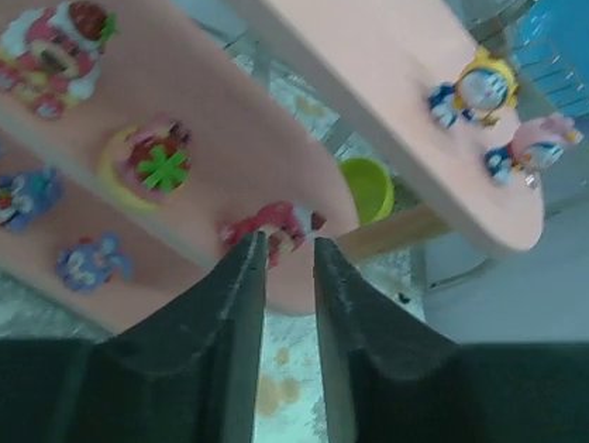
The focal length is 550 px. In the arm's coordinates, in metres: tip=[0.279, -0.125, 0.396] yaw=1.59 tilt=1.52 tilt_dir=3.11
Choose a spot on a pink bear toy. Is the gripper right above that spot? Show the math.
Pink bear toy: pixel (540, 140)
Going straight down, the gripper lands at: (4, 375)
Error right in the picture: about 0.170 m
Error up in the picture: about 0.126 m
Picture right, in the arm's axes = (cos(yaw), sin(yaw)) = (cos(1.59), sin(1.59)) = (-0.019, 1.000)
Picture up, in the arm's axes = (-sin(yaw), cos(yaw)) = (-1.000, -0.019)
Move = error right * picture right + error up * picture up = 0.170 * (-0.019, 1.000) + 0.126 * (-1.000, -0.019) = (-0.129, 0.168) m
Target = tip + move = (0.279, -0.125) + (-0.129, 0.168) = (0.150, 0.043) m
Distance to move = sqrt((-0.129)^2 + 0.168^2) = 0.212 m
Lined up (within 0.02 m)? 0.212 >= 0.02, so no
